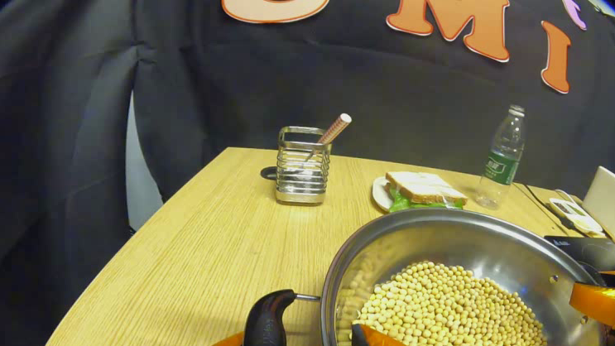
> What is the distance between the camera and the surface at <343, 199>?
Approximately 40.1 centimeters.
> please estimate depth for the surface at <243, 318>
Approximately 18.2 centimeters.
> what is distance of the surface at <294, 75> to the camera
Approximately 63.5 centimeters.
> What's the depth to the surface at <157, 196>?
Approximately 68.1 centimeters.
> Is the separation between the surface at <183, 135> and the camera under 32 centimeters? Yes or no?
No.
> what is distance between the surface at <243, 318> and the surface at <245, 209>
Approximately 18.5 centimeters.
